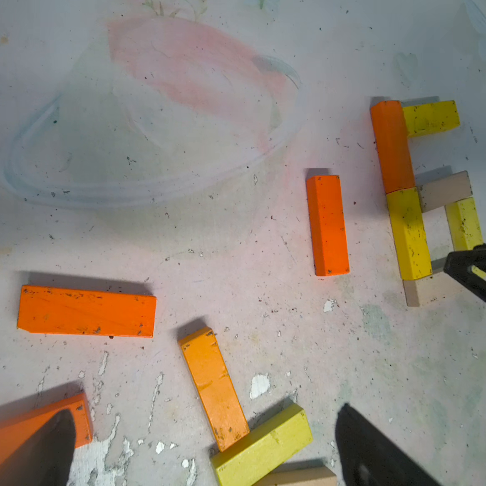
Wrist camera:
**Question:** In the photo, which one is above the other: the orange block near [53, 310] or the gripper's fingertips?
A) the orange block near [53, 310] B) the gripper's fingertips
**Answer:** A)

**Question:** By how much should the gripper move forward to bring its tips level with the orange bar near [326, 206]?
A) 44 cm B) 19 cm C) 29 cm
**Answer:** B)

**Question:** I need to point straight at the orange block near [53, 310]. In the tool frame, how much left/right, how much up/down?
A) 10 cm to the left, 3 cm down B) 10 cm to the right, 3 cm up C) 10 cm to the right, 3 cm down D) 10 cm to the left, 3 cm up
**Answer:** A)

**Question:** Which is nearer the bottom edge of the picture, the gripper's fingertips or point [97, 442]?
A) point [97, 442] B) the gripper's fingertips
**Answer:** A)

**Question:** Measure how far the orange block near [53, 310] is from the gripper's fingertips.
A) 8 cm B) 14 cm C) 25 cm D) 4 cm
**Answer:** B)

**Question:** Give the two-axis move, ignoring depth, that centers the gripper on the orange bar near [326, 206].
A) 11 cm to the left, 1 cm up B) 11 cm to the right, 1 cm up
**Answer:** B)

